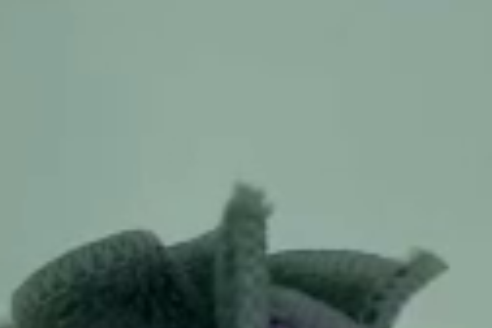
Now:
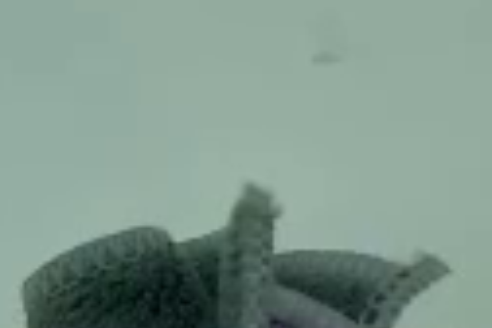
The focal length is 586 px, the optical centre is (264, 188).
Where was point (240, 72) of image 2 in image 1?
out of view
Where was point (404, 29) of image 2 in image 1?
out of view
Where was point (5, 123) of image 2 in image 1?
out of view
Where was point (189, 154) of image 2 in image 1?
out of view
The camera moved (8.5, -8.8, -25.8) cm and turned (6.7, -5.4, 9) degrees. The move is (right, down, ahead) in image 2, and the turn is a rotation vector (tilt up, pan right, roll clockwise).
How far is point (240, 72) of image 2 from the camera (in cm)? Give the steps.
Match in image 1: out of view, so can't triangulate
Estimated depth: about 56.6 cm
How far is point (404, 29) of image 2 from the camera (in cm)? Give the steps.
Match in image 1: out of view, so can't triangulate
Estimated depth: about 52.5 cm
